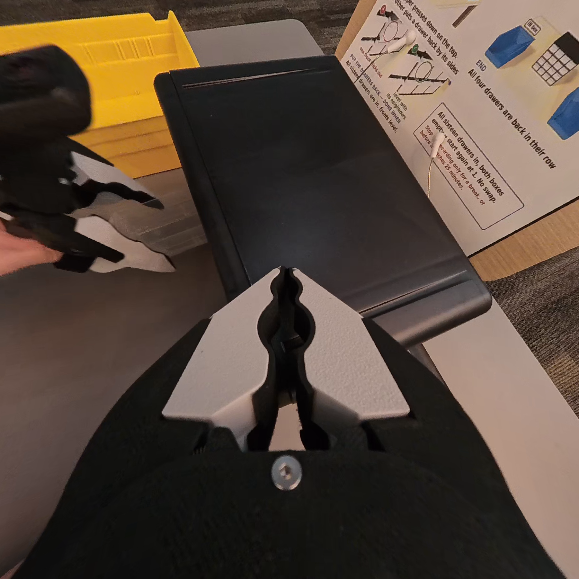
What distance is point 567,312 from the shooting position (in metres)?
1.268

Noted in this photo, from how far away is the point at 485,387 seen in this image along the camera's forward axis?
1.203 feet

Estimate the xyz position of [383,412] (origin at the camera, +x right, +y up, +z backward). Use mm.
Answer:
(24, -31, -65)

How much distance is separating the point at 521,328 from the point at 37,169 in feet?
5.434

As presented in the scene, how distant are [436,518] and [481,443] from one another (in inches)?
0.93

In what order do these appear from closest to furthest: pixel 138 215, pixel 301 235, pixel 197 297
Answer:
1. pixel 301 235
2. pixel 138 215
3. pixel 197 297

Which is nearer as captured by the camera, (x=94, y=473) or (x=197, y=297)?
(x=94, y=473)

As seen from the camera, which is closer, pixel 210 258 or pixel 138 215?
pixel 138 215

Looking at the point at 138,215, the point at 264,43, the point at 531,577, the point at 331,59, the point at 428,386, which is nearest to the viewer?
the point at 531,577

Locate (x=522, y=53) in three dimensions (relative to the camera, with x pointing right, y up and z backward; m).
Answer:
(0.179, 0.181, -0.199)

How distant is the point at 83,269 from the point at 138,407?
24.1 cm

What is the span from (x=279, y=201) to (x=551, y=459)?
0.487 m

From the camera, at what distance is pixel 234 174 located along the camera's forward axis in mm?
178

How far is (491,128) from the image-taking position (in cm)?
22.4

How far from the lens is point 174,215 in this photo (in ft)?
1.081

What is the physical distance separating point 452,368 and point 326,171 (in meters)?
0.341

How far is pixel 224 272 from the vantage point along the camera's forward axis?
15.5 cm

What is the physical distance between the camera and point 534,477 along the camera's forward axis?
0.332 meters

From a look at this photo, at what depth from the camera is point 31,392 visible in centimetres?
30.3

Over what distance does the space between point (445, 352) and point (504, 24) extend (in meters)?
0.352

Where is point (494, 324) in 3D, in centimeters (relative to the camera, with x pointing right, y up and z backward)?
(31.9, -5.4, -40.2)

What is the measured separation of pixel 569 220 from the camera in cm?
19.9

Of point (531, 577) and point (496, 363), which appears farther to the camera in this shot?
point (496, 363)
